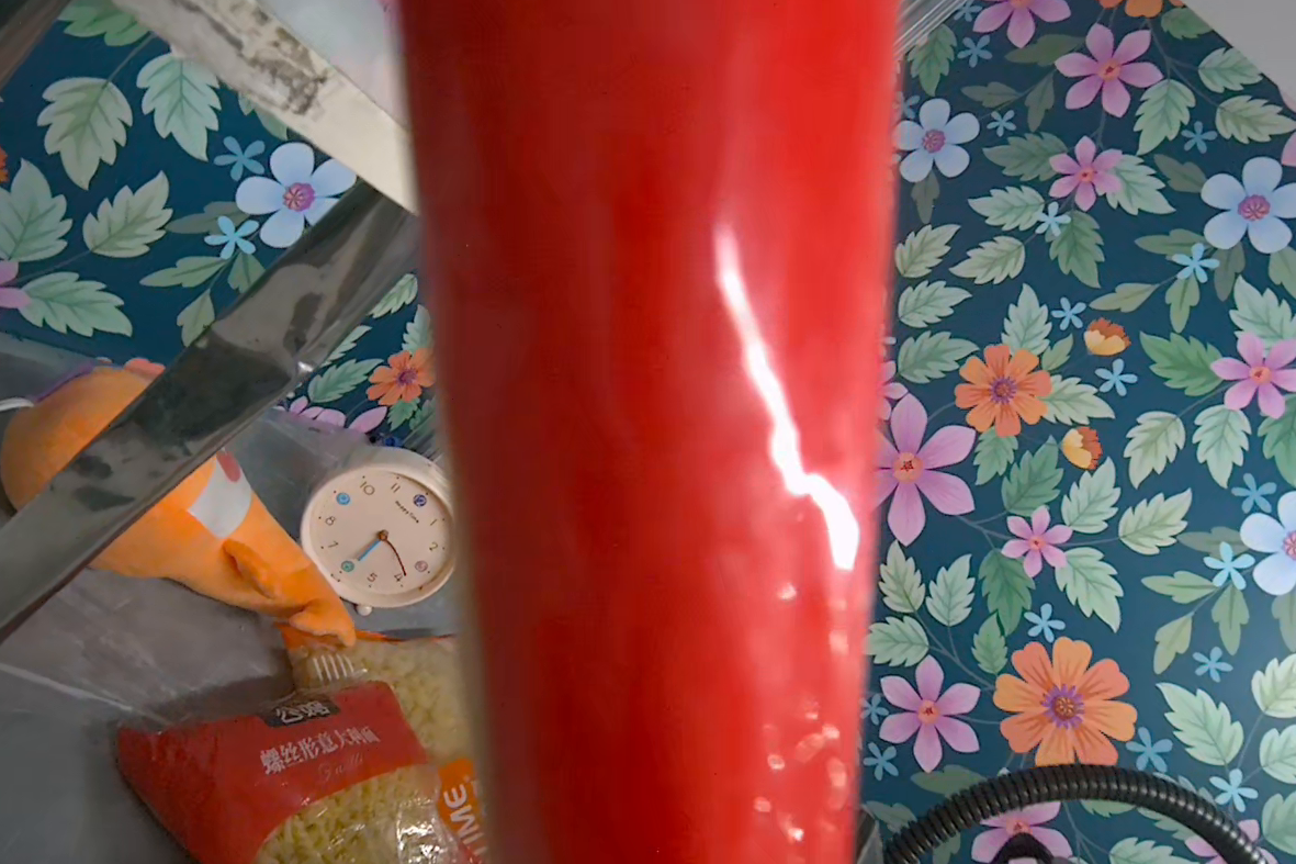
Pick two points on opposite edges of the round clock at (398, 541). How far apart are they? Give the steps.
True size ≈ 12.1 cm
Edges: (342, 470), (436, 590)
Apparent size = √((436 - 342)² + (590 - 470)²) = 152 px
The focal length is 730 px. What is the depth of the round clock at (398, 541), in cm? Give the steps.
Distance from the camera = focal length × true size / apparent size = 730 × 12.1 / 152 = 58.1 cm
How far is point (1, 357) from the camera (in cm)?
47.5
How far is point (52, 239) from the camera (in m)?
0.484
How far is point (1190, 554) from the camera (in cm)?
67.6
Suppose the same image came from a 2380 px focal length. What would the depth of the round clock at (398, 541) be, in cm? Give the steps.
Distance from the camera = focal length × true size / apparent size = 2380 × 12.1 / 152 = 189.5 cm
